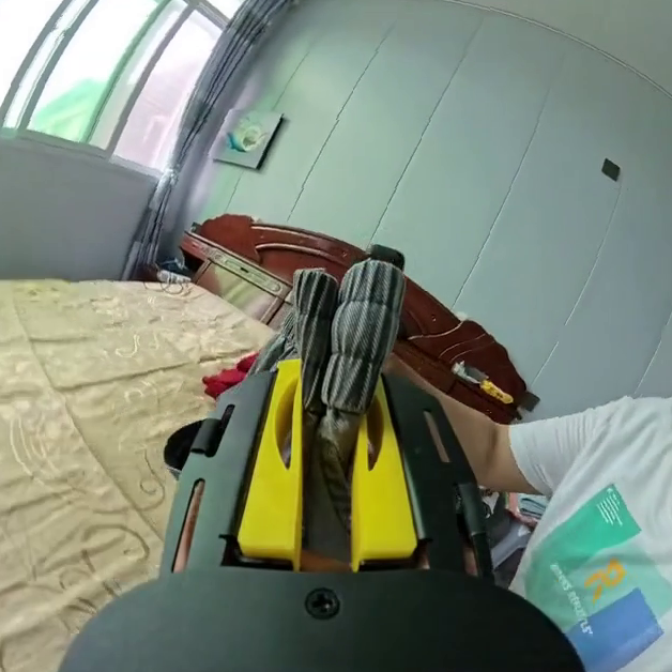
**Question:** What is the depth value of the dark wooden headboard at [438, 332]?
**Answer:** around 1.54 meters

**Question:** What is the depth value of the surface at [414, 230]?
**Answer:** around 1.63 meters

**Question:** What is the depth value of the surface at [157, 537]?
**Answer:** around 0.41 meters

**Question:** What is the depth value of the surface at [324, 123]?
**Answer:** around 1.79 meters

